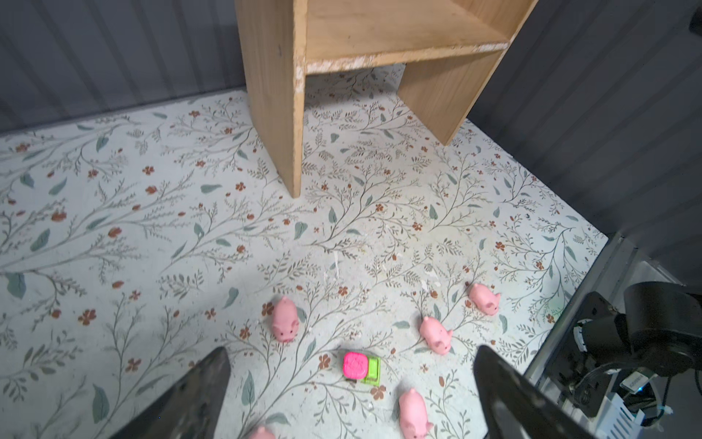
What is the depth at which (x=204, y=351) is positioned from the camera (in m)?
0.29

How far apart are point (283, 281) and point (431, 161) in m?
0.40

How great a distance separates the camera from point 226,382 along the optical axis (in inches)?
3.67

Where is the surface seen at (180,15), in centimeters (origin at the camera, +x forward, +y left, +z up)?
(43.1, 30.0, 33.3)

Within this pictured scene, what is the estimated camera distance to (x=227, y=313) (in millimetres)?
313

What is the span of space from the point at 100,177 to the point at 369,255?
1.394 feet

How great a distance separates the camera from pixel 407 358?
32.9 cm

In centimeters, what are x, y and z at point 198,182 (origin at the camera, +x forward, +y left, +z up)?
(40.3, 25.0, 5.6)

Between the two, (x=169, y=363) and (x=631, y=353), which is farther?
(x=631, y=353)

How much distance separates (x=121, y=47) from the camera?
41.6 cm

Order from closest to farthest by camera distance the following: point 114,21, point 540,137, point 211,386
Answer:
point 211,386 → point 114,21 → point 540,137

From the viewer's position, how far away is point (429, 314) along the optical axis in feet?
1.20

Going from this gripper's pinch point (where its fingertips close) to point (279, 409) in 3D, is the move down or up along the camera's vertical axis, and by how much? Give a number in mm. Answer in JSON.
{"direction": "down", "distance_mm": 147}

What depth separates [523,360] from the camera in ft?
1.18

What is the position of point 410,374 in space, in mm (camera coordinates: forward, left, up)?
(320, -77, -187)

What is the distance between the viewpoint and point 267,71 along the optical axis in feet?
1.05

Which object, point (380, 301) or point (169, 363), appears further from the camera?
point (380, 301)

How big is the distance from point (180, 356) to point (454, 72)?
0.63 metres

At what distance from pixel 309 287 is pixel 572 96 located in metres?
0.65

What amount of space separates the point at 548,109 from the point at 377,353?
62.4 centimetres

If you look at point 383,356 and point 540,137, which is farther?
point 540,137

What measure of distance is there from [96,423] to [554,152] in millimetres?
878

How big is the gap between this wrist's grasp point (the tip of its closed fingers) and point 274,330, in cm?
23.7

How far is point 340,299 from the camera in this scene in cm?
35.2

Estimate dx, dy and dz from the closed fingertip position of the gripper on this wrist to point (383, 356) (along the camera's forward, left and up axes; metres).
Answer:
(0.230, -0.043, -0.117)

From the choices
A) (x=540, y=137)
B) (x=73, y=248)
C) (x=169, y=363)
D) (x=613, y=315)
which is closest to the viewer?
(x=169, y=363)

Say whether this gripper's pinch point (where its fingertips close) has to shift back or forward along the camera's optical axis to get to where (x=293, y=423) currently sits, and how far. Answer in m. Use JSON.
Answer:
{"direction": "forward", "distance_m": 0.176}
